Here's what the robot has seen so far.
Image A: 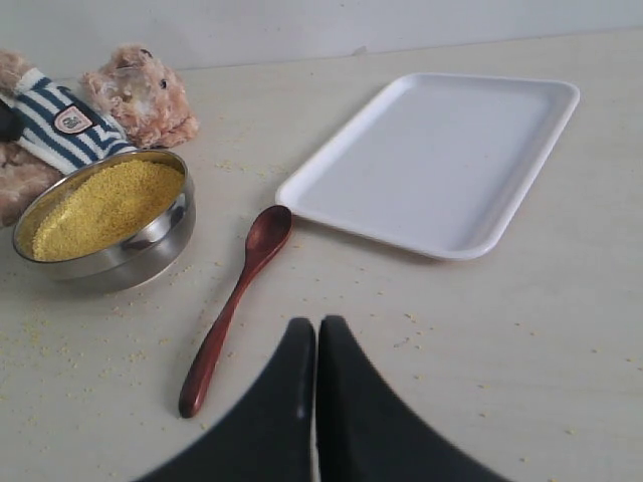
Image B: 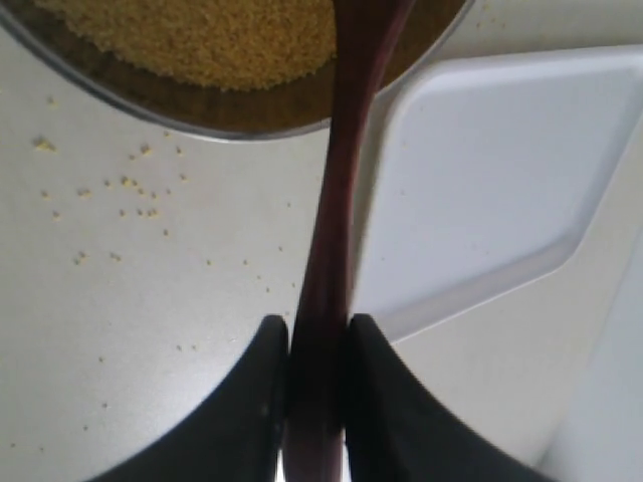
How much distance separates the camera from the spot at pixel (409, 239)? 303 mm
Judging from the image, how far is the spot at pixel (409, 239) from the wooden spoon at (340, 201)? 206 mm
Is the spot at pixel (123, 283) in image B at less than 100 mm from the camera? No
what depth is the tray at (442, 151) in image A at 454 mm
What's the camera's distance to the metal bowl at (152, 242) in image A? 359 mm
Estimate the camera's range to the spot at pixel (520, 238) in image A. 353 mm
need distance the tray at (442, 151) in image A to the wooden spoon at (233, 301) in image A 235 mm
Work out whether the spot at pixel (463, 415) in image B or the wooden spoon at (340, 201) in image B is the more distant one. The spot at pixel (463, 415) in image B
